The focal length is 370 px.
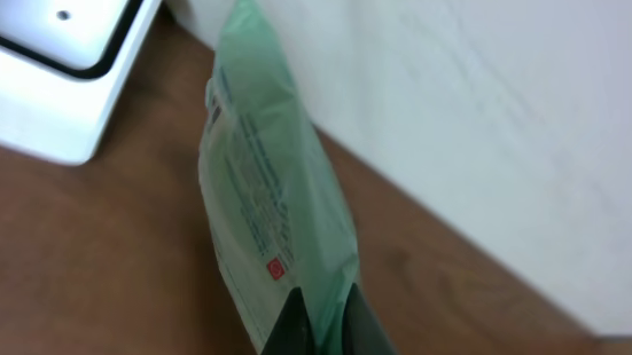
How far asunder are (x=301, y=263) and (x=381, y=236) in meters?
0.29

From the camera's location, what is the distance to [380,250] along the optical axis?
14.37 inches

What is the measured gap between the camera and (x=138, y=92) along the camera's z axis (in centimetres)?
26.9

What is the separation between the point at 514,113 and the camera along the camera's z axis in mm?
290

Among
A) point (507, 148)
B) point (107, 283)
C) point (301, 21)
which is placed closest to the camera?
point (107, 283)

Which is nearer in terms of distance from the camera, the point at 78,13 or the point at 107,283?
the point at 78,13

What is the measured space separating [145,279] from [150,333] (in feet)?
0.11

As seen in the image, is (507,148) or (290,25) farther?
(507,148)

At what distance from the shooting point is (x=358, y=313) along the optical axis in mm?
75

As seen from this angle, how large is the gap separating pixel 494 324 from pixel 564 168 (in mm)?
223

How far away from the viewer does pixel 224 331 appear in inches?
9.98

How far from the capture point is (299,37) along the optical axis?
0.29 metres

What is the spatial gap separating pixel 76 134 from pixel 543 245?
464 mm

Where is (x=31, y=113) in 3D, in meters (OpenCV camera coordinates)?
(-0.139, -0.031, 0.182)

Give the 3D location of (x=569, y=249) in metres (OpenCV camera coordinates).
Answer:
(0.290, 0.082, 0.417)

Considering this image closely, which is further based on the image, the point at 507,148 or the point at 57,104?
the point at 507,148

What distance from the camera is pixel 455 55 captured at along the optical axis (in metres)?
0.26

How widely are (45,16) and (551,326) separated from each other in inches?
25.63

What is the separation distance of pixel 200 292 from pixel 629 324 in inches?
24.11

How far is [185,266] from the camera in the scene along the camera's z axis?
25.2 cm

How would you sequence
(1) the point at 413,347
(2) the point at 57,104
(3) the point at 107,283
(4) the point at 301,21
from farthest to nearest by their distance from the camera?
(1) the point at 413,347
(4) the point at 301,21
(3) the point at 107,283
(2) the point at 57,104

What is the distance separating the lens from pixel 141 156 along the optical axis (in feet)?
0.84

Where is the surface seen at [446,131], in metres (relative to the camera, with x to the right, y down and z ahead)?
(0.114, -0.040, 0.323)
